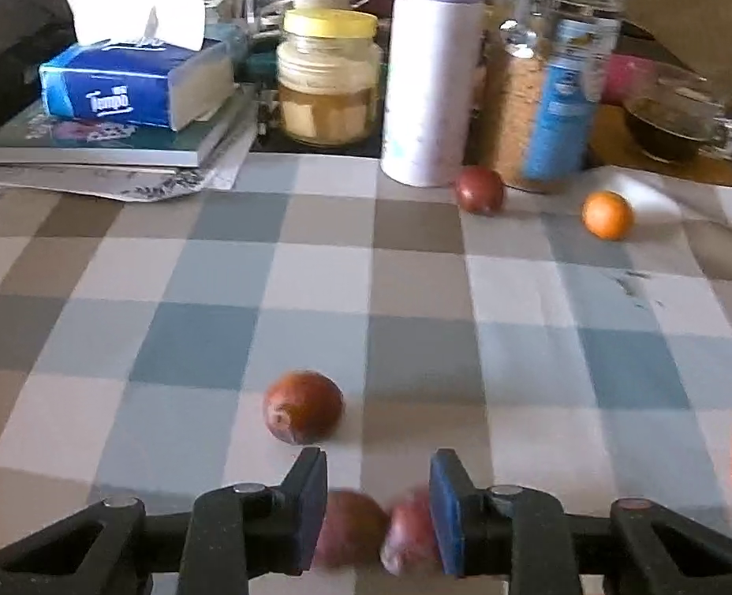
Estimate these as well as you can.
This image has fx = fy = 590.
quick check: the surface at x=382, y=129 or the surface at x=428, y=225 closer to cam? Tell me briefly.
Answer: The surface at x=428, y=225 is closer to the camera.
i need the depth for the dark red fruit near x=352, y=531
Give it in cm. Tell me briefly. It may not be in the frame, in which case answer 'none'.
Answer: The dark red fruit near x=352, y=531 sits about 21.6 centimeters away.
Camera distance of the yellow-lidded jar, in cm? Tell me briefly. It may not be in the frame, in which case answer 'none'.
Answer: That's 45.6 centimeters.
How much distance separates the camera from the blue label near x=561, y=72, in cm? Tell me briefly. It may not be in the frame, in which case answer 'none'.
Answer: Close to 38.8 centimeters.
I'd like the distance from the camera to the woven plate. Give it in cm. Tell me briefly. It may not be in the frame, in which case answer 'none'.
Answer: none
What's the depth to the checked tablecloth near x=537, y=324, in cm? Tell me briefly. It may not be in the frame, in which case answer 'none'.
Answer: 34.8 centimeters from the camera.
Does the surface at x=356, y=190 lie farther from the camera than the surface at x=205, y=425? Reply YES or NO.
Answer: YES
